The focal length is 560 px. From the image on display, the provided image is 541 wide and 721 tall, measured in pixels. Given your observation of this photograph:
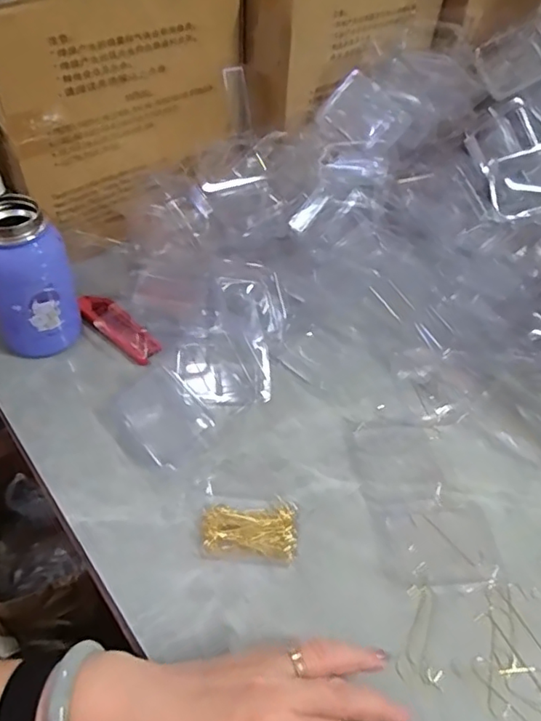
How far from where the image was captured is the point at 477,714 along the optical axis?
1.210ft

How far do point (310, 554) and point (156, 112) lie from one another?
48.1 centimetres

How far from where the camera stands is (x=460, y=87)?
638 millimetres

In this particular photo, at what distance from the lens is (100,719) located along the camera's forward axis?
29.8 centimetres

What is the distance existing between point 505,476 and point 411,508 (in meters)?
0.096

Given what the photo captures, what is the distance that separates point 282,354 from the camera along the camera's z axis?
0.566 m

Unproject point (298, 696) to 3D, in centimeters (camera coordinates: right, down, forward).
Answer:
(1.6, 18.6, 32.0)

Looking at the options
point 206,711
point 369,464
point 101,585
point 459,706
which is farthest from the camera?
point 369,464

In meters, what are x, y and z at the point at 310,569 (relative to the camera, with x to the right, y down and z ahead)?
(0.030, 0.155, 0.423)

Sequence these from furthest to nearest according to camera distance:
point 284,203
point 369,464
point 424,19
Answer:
point 424,19
point 284,203
point 369,464

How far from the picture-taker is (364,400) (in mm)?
536

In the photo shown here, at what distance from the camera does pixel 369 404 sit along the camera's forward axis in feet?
1.742

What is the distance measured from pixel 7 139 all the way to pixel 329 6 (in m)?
0.366

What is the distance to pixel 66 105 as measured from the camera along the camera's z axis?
531mm

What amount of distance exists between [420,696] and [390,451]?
187 mm

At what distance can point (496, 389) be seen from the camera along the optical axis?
0.544 m

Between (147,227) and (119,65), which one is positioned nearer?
(119,65)

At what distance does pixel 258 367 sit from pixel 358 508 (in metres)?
0.163

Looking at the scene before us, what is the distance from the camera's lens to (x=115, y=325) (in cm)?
56.2

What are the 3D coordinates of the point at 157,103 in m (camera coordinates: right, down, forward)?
(-0.123, -0.281, 0.598)

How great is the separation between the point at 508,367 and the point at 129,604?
1.342ft

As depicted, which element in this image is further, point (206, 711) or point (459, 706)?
point (459, 706)

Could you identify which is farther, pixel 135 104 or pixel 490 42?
pixel 490 42
